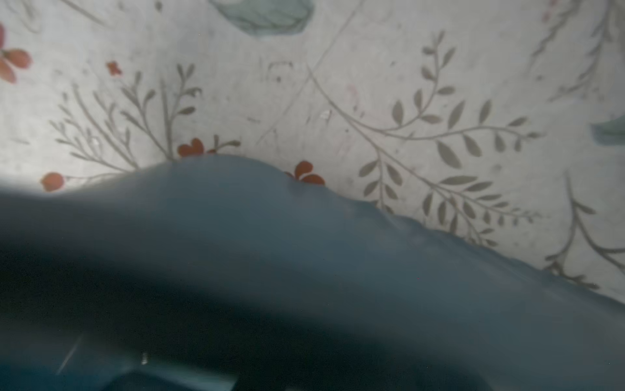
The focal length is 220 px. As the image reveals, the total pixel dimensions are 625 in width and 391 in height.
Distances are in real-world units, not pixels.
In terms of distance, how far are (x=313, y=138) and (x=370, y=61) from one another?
0.028m

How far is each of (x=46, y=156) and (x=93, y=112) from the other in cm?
2.3

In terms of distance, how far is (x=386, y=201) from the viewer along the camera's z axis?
0.083 metres

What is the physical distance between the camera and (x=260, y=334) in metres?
0.062

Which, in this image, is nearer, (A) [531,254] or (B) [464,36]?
(B) [464,36]

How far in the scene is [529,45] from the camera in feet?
0.221

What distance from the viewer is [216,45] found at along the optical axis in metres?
0.064

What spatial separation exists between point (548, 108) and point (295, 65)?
86 millimetres

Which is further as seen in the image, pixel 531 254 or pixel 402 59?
pixel 531 254

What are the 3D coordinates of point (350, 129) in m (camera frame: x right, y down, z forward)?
(0.015, -0.019, 0.074)

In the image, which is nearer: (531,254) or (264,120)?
(264,120)

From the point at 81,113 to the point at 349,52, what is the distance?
86 millimetres

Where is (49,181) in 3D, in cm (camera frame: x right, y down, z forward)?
(-8.8, -0.3, 7.5)

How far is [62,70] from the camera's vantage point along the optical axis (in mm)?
65

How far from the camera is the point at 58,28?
0.061m

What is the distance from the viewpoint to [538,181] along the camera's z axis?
0.270ft

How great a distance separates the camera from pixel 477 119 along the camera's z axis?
0.243 ft

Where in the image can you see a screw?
(145, 358)
